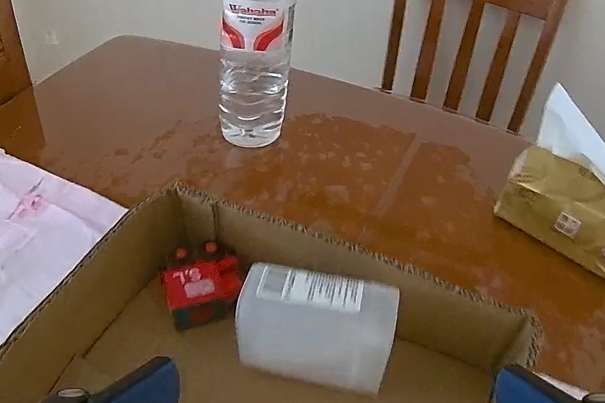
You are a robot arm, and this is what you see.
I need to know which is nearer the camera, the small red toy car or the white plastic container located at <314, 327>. the white plastic container
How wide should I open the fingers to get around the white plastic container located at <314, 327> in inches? around 3.2 inches
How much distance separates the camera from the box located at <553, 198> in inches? around 15.0 inches
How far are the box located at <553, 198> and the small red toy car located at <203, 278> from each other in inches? around 11.0 inches
